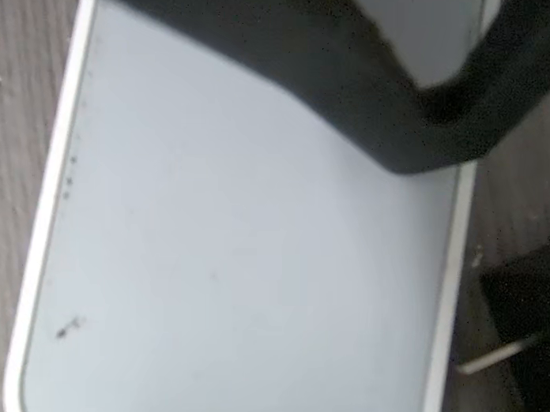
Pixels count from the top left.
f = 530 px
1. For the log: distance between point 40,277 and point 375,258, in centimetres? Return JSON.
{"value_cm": 5.5}
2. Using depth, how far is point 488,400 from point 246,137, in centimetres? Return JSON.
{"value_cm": 7.2}
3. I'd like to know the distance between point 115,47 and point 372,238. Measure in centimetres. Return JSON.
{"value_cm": 5.2}
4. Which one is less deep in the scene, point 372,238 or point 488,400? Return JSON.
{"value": "point 372,238"}
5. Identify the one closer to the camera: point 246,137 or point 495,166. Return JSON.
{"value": "point 246,137"}
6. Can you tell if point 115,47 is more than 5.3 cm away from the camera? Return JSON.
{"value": true}
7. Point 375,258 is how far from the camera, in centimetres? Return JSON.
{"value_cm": 8.9}
